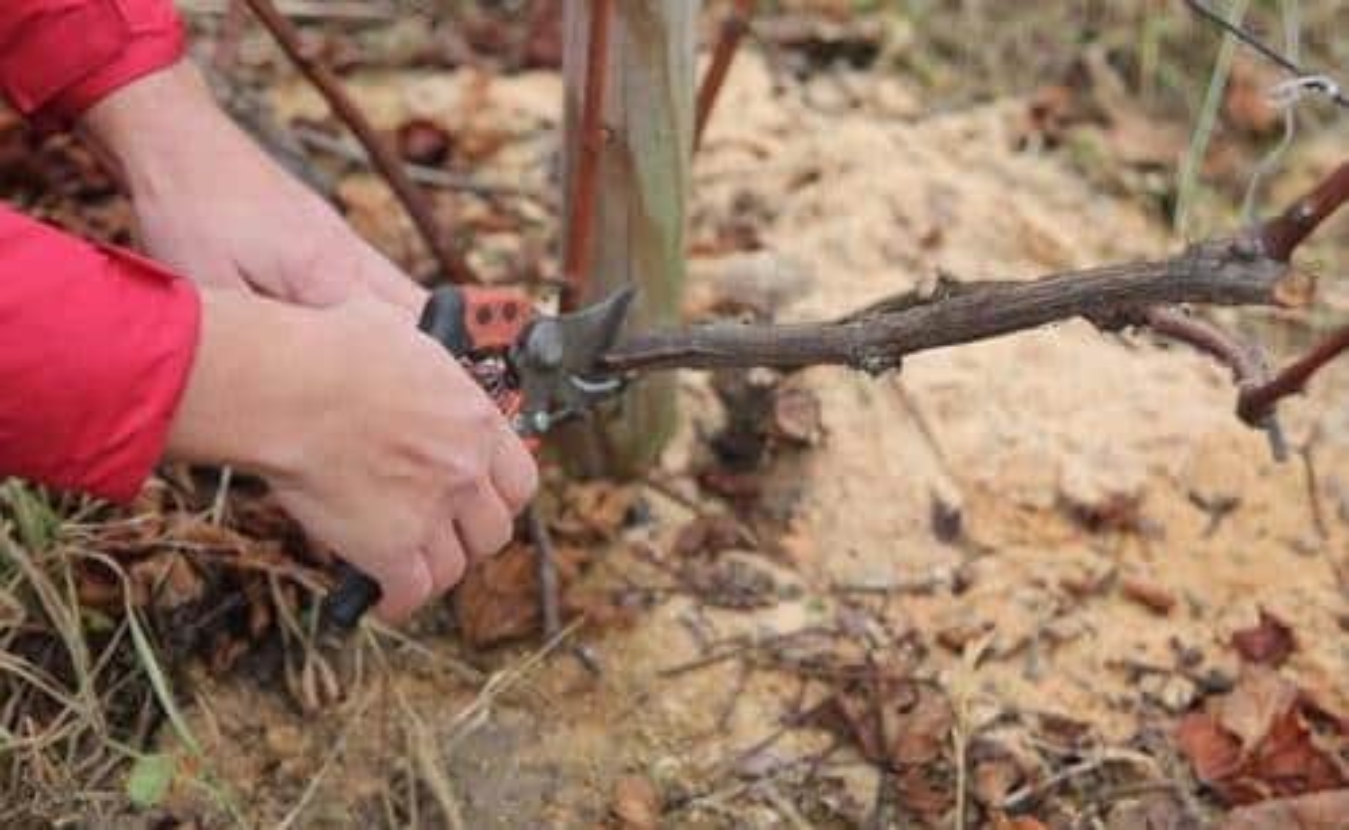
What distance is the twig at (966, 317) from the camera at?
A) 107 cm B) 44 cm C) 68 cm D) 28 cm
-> A
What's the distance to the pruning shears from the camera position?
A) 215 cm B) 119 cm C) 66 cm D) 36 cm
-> B
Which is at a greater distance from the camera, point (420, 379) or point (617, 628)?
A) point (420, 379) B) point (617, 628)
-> B
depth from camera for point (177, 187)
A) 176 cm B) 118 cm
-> B
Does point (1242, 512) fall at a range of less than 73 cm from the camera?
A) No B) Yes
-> A
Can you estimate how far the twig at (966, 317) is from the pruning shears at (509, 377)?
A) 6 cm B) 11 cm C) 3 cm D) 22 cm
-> D
